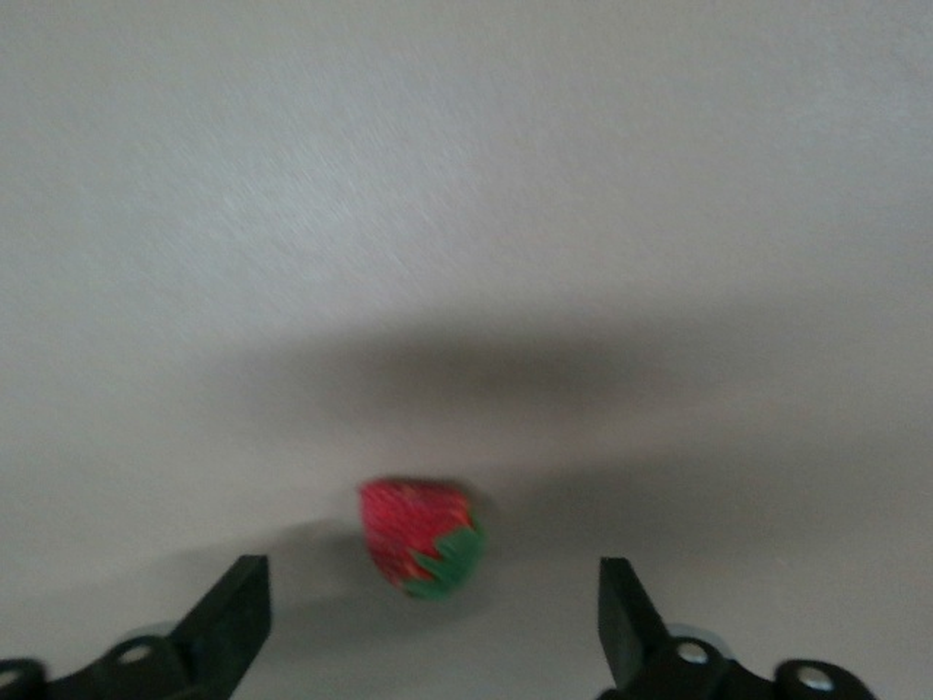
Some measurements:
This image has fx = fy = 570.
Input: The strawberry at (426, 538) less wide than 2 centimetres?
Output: nope
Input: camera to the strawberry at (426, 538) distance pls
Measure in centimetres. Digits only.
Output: 15.3
